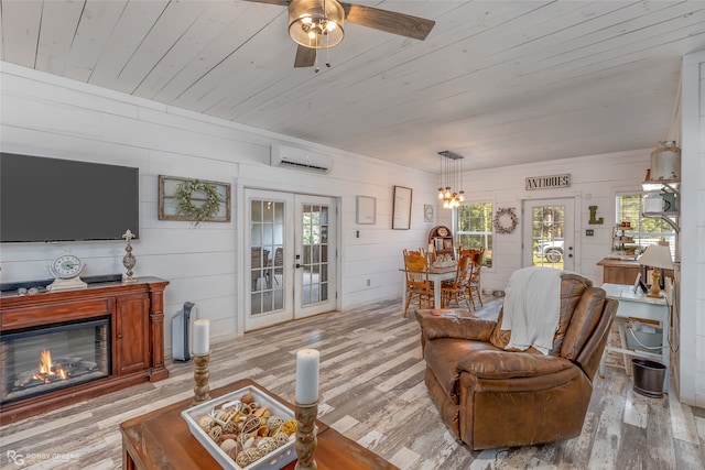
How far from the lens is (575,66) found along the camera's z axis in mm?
2582

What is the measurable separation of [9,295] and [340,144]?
3.87 meters

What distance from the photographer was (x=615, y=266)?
4.41 metres

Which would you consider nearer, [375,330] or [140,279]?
[140,279]

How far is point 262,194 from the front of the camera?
432cm

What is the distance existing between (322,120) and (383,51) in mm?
1616

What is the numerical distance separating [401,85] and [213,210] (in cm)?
240

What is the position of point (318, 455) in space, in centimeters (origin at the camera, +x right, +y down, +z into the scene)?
(-13, 87, 131)

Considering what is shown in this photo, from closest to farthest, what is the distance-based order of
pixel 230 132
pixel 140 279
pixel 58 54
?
pixel 58 54 < pixel 140 279 < pixel 230 132

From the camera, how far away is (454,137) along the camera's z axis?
4.45 metres

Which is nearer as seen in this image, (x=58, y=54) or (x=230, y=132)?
(x=58, y=54)

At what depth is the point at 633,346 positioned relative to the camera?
3.19 metres

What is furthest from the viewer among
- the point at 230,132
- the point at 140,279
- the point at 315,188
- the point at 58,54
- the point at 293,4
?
the point at 315,188

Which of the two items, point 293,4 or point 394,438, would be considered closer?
point 293,4

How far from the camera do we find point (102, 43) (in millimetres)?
2305

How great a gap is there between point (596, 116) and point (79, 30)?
472cm

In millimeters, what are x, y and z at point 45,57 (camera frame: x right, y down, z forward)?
(-2293, -1326, 2477)

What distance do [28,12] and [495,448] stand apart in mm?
3850

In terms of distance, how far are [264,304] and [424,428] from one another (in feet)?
9.10

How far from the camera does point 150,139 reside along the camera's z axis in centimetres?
329

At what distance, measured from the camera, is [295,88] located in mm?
3012

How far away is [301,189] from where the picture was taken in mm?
4676

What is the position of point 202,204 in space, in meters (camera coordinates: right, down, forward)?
(-1.66, -0.34, 3.65)
